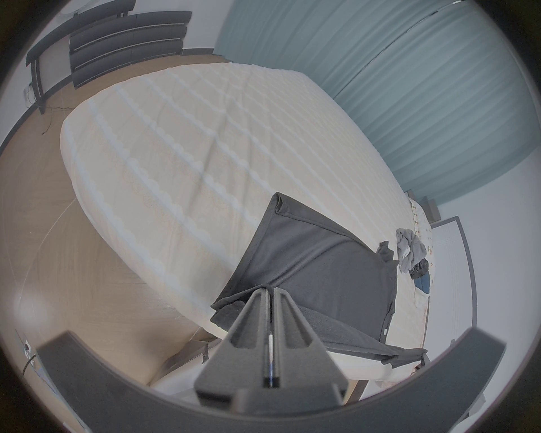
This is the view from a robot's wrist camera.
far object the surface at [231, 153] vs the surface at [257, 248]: The surface at [231, 153].
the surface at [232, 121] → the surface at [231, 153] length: 103 millimeters.
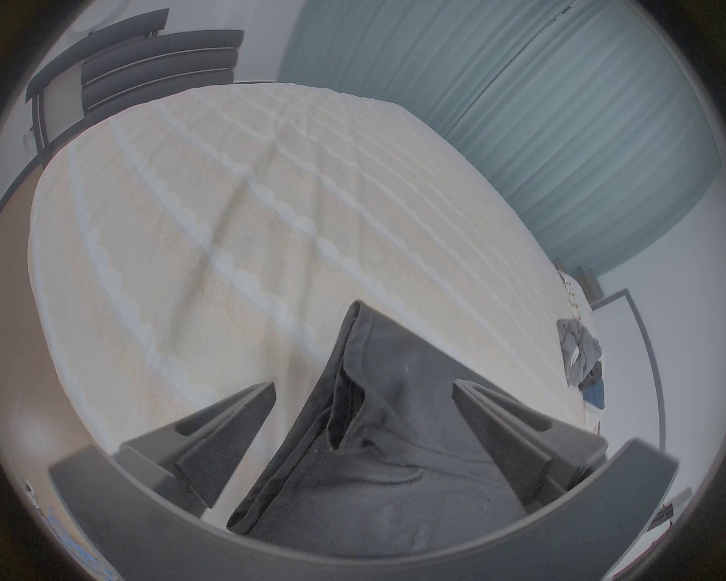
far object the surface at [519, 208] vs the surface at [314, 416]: The surface at [519, 208].
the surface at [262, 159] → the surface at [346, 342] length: 225 millimeters.
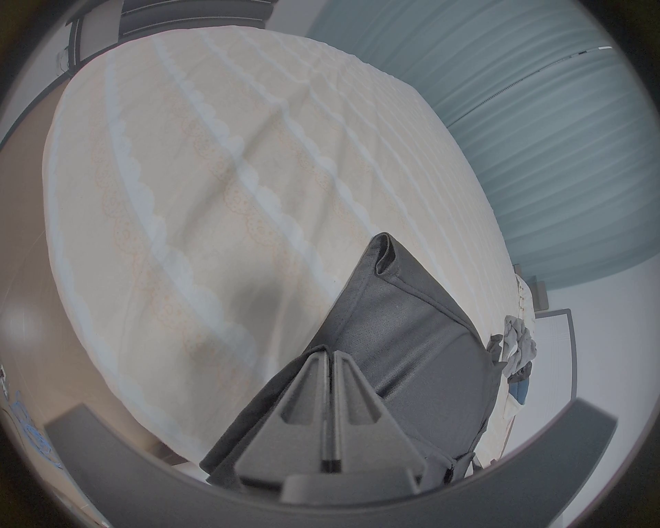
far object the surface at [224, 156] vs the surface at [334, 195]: The surface at [334, 195].
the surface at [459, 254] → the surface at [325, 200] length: 296 millimeters.
